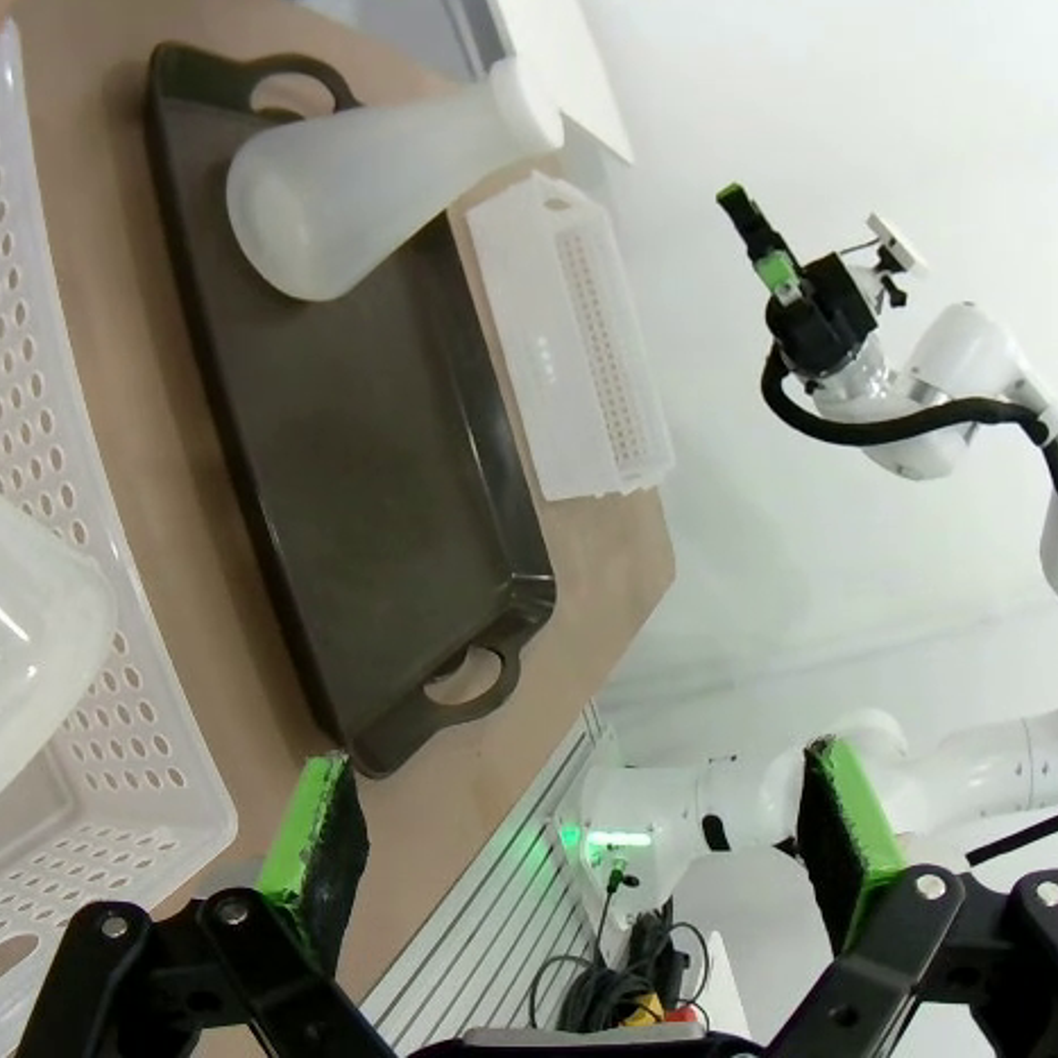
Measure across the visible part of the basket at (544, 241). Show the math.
True size ≈ 27.9 cm
Opposite edges: (527, 180), (613, 492)
Apparent size = √((613 - 527)² + (492 - 180)²) = 324 px
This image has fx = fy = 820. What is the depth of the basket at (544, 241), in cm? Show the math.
Depth = focal length × true size / apparent size = 820 × 27.9 / 324 = 70.6 cm
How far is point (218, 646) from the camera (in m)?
0.35
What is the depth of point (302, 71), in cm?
43.6
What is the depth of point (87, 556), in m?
0.23
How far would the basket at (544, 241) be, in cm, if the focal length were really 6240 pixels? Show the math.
Depth = focal length × true size / apparent size = 6240 × 27.9 / 324 = 537.3 cm
